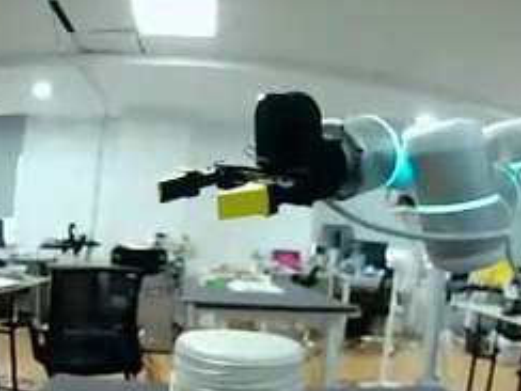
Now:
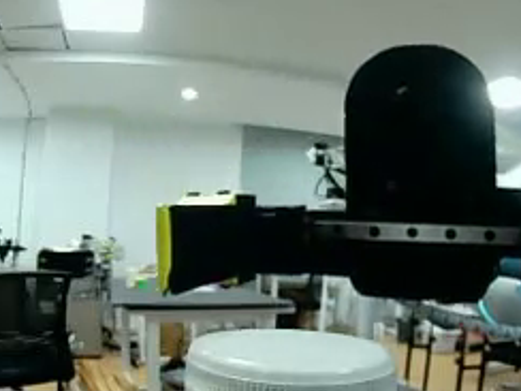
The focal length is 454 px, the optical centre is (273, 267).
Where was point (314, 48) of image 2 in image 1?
[386, 54]
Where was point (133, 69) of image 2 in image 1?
[209, 72]
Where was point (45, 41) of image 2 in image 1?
[120, 44]
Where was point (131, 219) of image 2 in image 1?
[205, 218]
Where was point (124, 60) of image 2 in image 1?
[200, 64]
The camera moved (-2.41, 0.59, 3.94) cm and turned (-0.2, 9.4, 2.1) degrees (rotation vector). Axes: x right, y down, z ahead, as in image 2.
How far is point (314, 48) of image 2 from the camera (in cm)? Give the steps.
Match in image 1: (386, 54)
Lens distortion: too large to triangulate
Estimated depth ~ 248.0 cm
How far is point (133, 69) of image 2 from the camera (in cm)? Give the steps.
Match in image 1: (209, 72)
Lens distortion: too large to triangulate
Estimated depth ~ 253.9 cm
